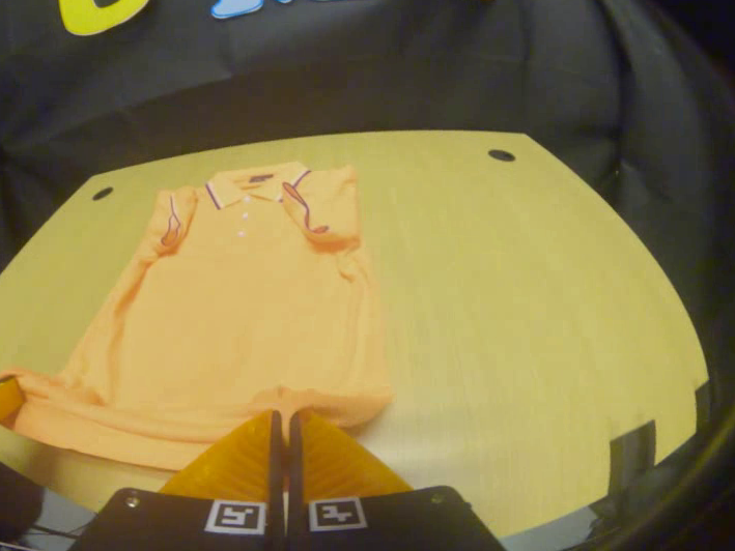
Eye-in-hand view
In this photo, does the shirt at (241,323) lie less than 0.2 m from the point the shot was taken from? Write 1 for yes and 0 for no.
0
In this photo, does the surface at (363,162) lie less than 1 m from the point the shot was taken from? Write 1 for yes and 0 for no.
1
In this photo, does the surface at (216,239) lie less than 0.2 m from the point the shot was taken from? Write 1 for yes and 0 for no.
0
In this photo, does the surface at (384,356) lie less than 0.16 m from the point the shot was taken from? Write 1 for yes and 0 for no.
0
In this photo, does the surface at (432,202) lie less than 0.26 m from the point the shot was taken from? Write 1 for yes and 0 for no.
0
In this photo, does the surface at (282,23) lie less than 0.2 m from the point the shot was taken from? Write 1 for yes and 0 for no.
0
